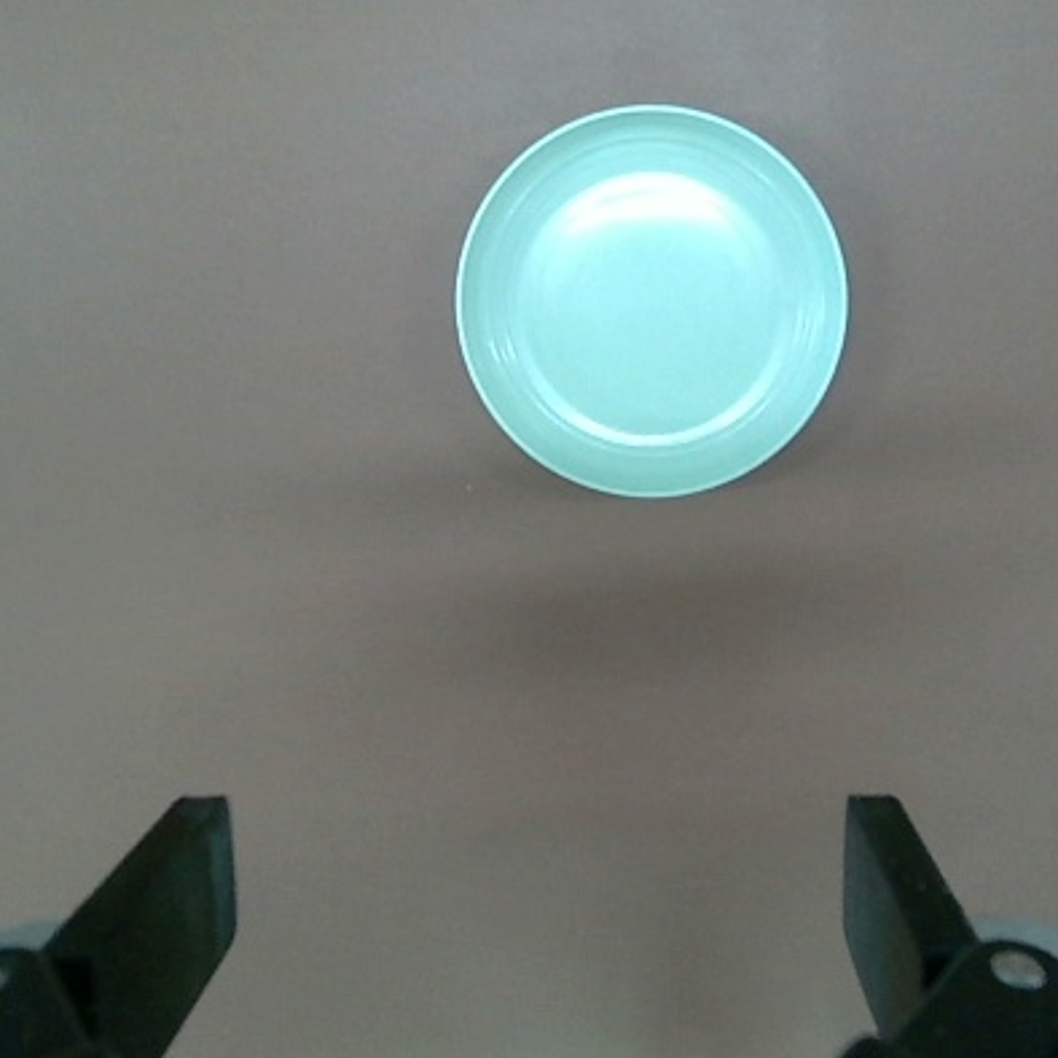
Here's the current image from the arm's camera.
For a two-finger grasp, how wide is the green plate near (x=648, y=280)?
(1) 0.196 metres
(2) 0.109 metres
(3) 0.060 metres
(1) 0.196 metres
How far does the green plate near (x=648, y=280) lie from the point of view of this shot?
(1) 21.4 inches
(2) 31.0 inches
(1) 21.4 inches
